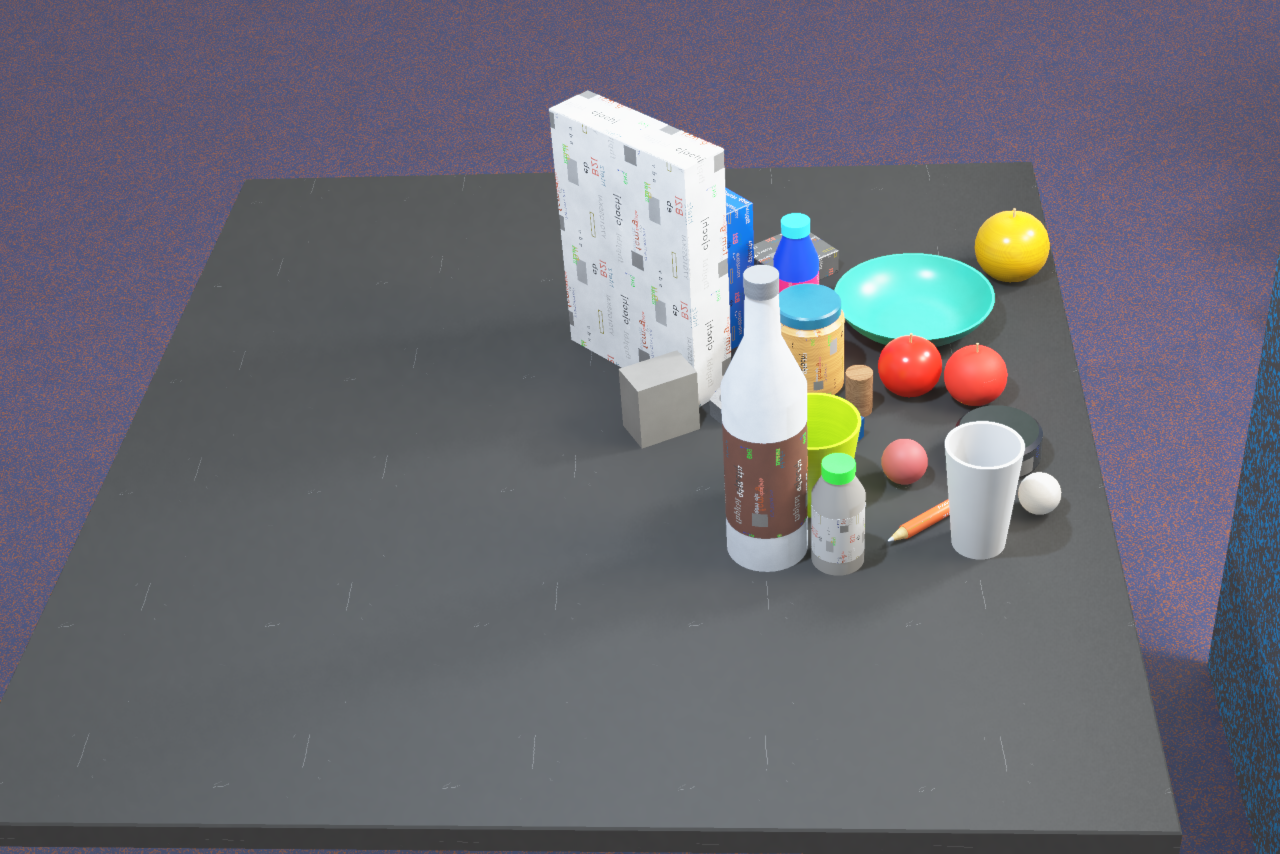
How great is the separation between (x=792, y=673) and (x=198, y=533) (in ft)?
2.000

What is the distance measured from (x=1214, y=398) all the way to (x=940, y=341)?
5.179 ft

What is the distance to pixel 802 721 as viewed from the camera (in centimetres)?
155.3

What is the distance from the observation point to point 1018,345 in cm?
197.6

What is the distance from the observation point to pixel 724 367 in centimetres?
192.2

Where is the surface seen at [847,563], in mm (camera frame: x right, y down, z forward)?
(190, 125, 1690)

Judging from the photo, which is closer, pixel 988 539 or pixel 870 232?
pixel 988 539

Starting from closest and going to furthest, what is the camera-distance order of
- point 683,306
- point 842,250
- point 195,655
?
1. point 195,655
2. point 683,306
3. point 842,250

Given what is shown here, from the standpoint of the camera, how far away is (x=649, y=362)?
6.121 feet

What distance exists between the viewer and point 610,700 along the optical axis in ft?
5.205

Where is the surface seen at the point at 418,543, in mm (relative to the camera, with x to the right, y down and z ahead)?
(-213, 112, 1770)

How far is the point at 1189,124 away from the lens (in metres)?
4.162

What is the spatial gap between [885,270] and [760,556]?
1.630ft

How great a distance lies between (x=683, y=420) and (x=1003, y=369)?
328mm

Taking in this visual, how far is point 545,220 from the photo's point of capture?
2247mm

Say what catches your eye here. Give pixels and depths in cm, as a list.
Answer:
- ball (1039, 493): 172.4 cm
- bottle (838, 517): 165.6 cm

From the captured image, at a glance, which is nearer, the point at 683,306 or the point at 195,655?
the point at 195,655

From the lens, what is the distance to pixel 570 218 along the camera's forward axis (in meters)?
1.927
